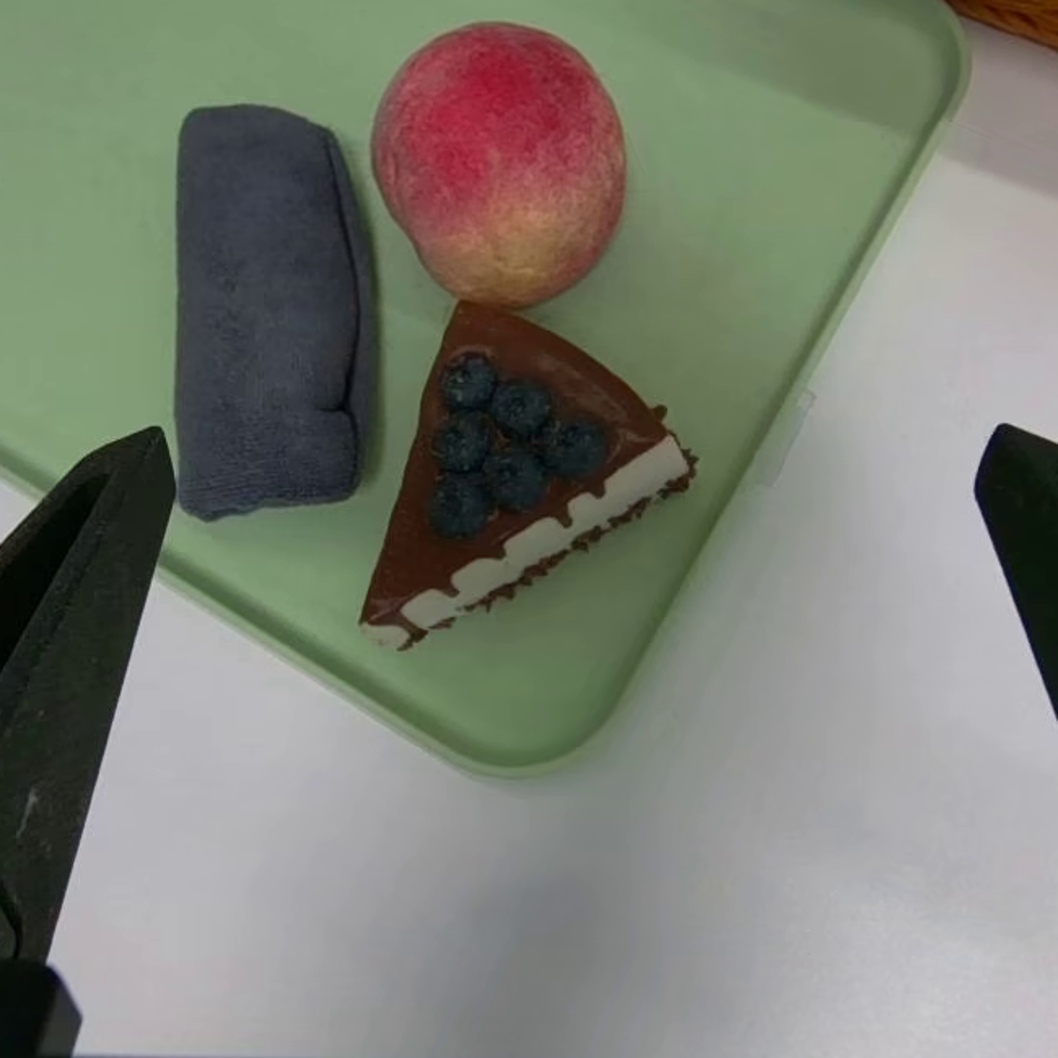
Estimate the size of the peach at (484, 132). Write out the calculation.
True size ~ 7.4 cm
Edges: (427, 44), (580, 278)
Size in pixels = sqrt((580 - 427)**2 + (278 - 44)**2) = 280 px
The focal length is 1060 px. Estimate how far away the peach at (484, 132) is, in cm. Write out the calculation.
Distance from the camera = focal length * true size / size in pixels = 1060 * 7.4 / 280 = 28.0 cm
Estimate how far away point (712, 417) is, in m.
0.305
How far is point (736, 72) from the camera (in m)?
0.332
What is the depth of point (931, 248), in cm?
30.7
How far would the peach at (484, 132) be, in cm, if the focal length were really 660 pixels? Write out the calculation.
Distance from the camera = focal length * true size / size in pixels = 660 * 7.4 / 280 = 17.4 cm
